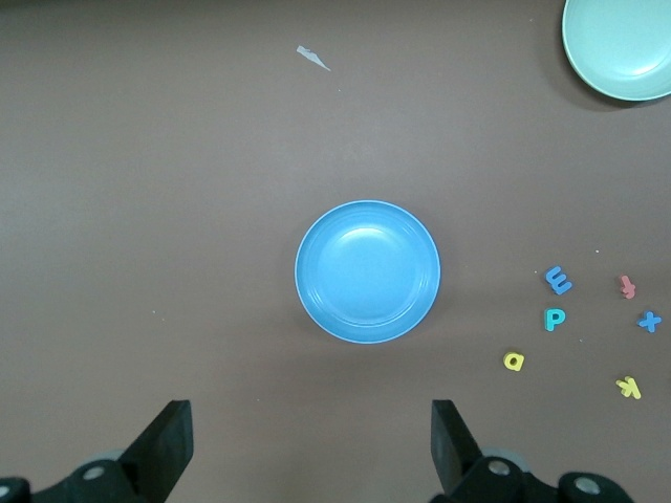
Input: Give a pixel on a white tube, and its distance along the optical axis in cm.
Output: I don't see the white tube anywhere in the frame.
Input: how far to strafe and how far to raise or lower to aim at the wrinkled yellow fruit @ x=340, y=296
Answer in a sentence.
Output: I can't find the wrinkled yellow fruit in this picture.
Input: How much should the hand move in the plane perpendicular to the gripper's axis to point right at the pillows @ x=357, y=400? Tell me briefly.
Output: I can't spot any pillows.
